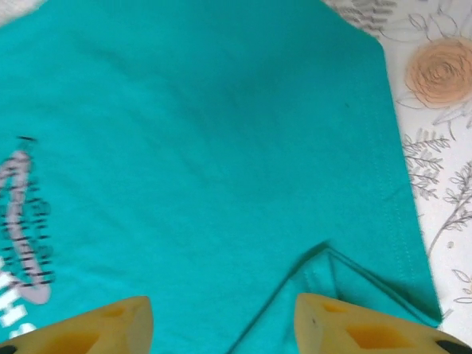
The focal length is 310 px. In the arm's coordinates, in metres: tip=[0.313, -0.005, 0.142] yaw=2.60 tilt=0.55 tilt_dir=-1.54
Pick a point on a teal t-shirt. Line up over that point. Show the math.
Teal t-shirt: pixel (195, 155)
Spot straight below the gripper: (279, 245)
Error right in the image ≈ -0.060 m
Error up in the image ≈ 0.064 m
Image right, in the arm's axes = (cos(yaw), sin(yaw)) = (cos(2.60), sin(2.60)) = (-0.857, 0.516)
Image up, in the arm's axes = (-sin(yaw), cos(yaw)) = (-0.516, -0.857)
Move = error right × image right + error up × image up = -0.060 × (-0.857, 0.516) + 0.064 × (-0.516, -0.857) = (0.018, -0.086) m
Target = tip + move = (0.313, -0.005) + (0.018, -0.086) = (0.331, -0.091) m
Length of the move = √(0.018² + (-0.086)²) = 0.088 m
Already lined up (within 0.02 m)? 0.088 ≥ 0.02, so no
